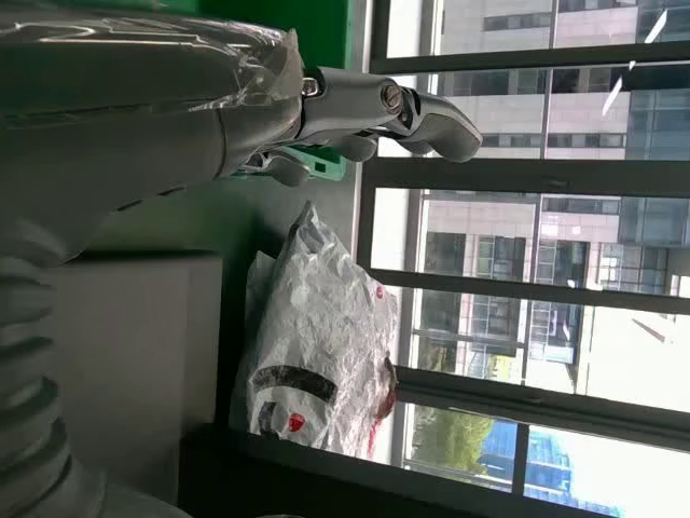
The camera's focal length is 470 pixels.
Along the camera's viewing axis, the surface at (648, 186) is 134.9 cm out.
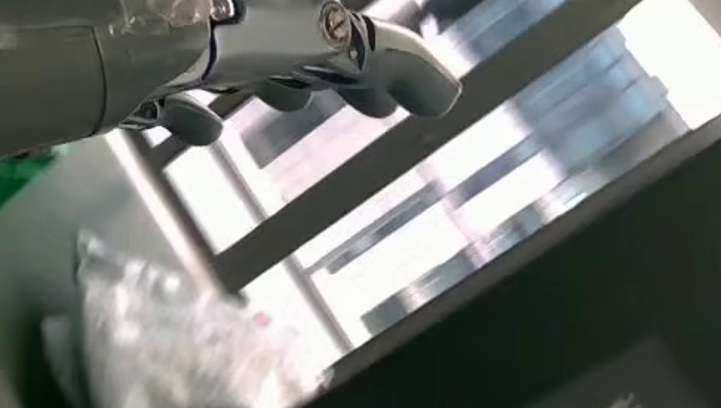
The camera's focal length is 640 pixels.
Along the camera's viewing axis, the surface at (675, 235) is 21.3 cm out.
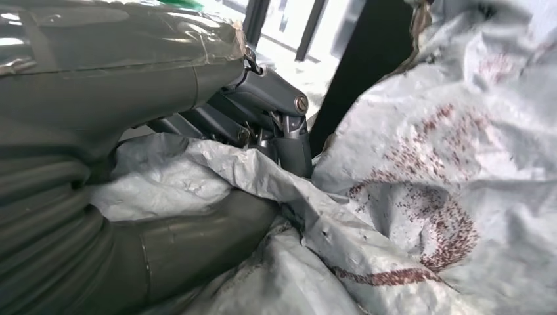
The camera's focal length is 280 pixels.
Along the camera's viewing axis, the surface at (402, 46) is 15.3 cm out.
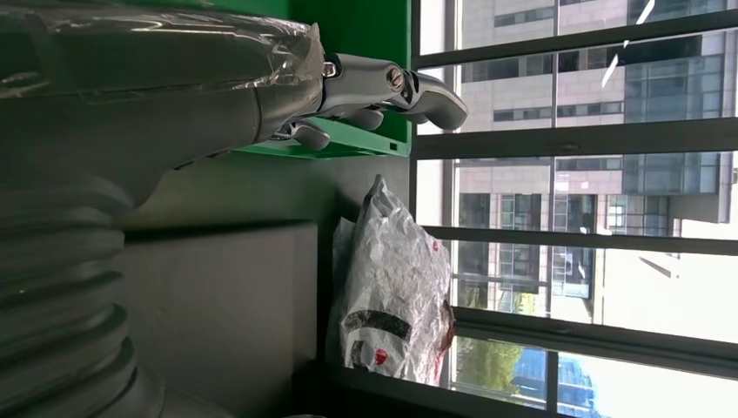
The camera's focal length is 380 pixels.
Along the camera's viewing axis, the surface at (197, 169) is 27.0 cm out.
